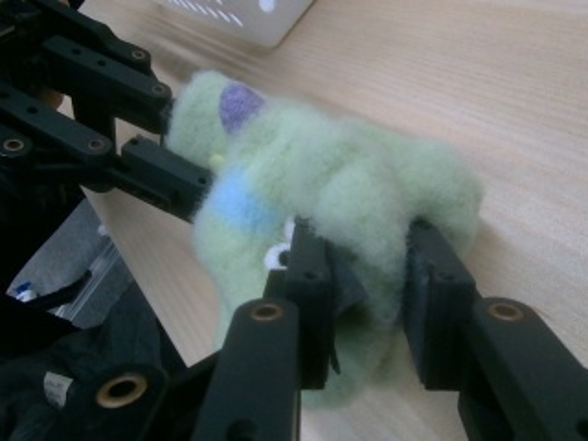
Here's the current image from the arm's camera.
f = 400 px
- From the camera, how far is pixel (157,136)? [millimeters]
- 252 millimeters.
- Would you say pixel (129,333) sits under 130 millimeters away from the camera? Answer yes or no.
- No.
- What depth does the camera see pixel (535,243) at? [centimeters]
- 11.0 centimeters.
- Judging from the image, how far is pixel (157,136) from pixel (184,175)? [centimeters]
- 14.3 centimeters.
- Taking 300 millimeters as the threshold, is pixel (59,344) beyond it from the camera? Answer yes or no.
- Yes.
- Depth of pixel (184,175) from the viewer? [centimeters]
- 12.4 centimeters.
